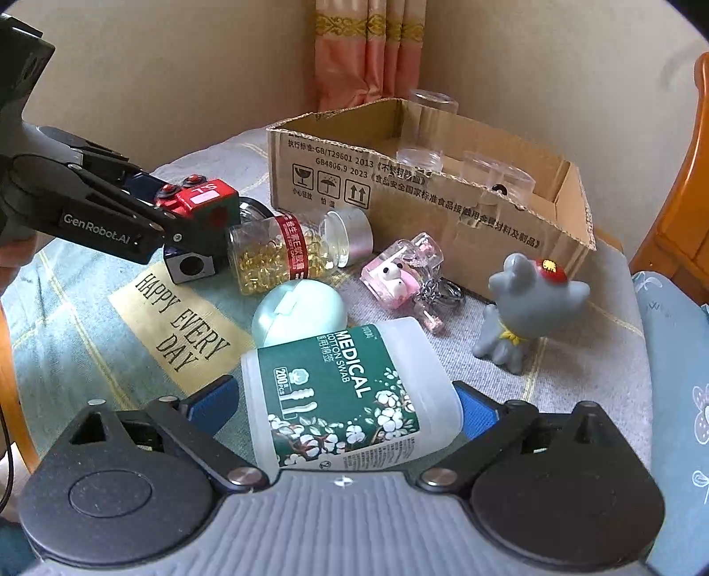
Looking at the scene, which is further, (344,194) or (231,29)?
(231,29)

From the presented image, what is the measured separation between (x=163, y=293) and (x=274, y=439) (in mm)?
158

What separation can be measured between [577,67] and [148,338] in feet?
3.25

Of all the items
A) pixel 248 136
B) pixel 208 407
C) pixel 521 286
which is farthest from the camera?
pixel 248 136

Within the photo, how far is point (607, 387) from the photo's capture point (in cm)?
17.8

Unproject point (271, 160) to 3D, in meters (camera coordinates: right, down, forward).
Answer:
(-0.057, -0.116, 0.246)

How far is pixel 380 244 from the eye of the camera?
243 mm

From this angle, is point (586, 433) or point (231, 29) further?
point (231, 29)

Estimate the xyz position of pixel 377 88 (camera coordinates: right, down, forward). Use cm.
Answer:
(7.8, -46.8, 60.8)

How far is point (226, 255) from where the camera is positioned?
21.4cm

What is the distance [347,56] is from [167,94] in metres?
0.38

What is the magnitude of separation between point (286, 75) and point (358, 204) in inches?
24.26

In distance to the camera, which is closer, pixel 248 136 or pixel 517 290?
pixel 517 290

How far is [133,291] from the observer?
0.21 meters

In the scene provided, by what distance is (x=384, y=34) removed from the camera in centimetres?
50.9

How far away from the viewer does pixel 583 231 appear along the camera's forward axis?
7.13 inches

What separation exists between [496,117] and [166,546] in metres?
1.00

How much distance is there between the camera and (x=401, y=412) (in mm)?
111

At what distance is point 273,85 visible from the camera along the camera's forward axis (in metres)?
0.62

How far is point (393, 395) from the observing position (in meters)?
0.12

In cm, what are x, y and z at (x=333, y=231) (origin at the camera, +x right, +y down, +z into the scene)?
(-0.6, -4.8, 21.8)

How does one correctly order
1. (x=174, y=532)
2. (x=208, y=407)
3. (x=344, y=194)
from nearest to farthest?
(x=174, y=532)
(x=208, y=407)
(x=344, y=194)

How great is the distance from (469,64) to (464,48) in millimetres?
51
